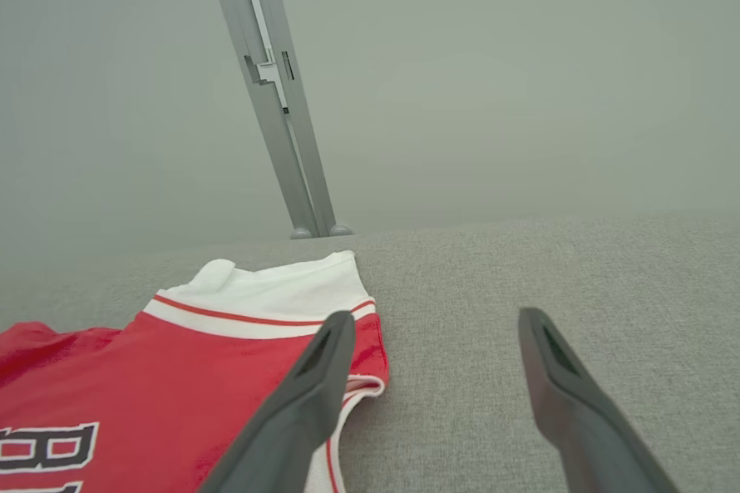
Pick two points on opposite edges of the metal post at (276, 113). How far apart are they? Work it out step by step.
Actual span ≈ 7.7 cm
Edge pixels: (258, 119), (307, 105)
Span in pixels = √((307 − 258)² + (119 − 105)²) = 51 px
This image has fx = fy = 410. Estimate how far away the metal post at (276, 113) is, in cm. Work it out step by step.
Depth = focal length × actual span ÷ span in pixels = 410 × 7.7 ÷ 51 = 61.9 cm
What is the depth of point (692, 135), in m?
0.597
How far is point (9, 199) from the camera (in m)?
0.693
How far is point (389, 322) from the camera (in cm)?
26.5
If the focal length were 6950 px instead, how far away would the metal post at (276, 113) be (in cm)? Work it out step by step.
Depth = focal length × actual span ÷ span in pixels = 6950 × 7.7 ÷ 51 = 1049.3 cm
